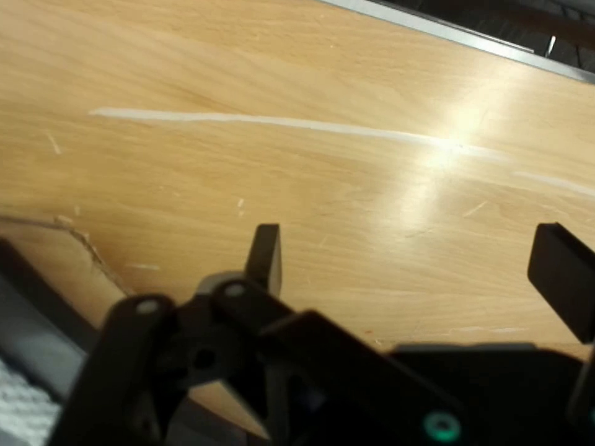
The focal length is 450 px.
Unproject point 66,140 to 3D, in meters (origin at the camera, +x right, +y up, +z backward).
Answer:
(-0.118, 0.043, -0.244)

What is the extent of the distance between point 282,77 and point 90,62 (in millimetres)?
95

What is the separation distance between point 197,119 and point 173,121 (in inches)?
0.50

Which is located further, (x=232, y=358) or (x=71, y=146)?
(x=71, y=146)

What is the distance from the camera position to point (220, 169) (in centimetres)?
26.6

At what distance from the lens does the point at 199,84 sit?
24.6 centimetres

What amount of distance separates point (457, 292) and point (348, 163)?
143 mm

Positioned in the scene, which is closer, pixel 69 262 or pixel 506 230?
pixel 69 262

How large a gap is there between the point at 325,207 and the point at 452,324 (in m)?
0.154

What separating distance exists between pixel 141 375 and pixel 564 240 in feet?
0.413

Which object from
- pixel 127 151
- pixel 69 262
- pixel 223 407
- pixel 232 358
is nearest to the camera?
pixel 232 358

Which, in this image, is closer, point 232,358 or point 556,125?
point 232,358

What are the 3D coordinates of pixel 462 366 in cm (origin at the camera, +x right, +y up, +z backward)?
(3.2, -2.8, -8.7)

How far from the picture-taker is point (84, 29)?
0.226m

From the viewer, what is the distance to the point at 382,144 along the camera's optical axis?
283 mm

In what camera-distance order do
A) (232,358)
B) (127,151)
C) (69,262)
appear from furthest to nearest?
(127,151) > (69,262) > (232,358)

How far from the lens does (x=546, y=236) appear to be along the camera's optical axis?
14.5 centimetres

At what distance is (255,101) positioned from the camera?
0.840ft

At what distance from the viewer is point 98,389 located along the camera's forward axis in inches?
3.26

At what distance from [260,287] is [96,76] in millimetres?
175

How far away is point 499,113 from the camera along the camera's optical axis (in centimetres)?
29.3

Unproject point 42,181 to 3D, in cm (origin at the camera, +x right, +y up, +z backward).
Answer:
(-13.3, 2.2, -25.0)

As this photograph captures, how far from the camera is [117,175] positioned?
10.08 inches
